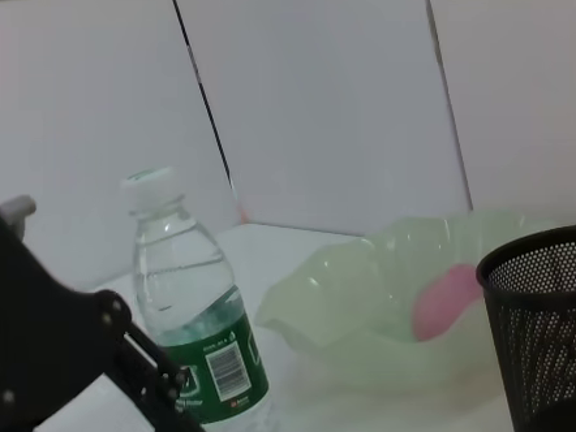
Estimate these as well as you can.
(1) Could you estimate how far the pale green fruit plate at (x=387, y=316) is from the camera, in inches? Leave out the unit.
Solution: 23.0
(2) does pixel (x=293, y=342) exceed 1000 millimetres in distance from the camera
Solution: No.
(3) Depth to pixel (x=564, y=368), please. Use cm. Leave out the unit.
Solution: 34.1
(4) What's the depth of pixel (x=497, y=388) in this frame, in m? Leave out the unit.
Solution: 0.466
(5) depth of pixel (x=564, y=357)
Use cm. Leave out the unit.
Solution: 33.9
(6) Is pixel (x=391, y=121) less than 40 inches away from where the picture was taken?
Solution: Yes.
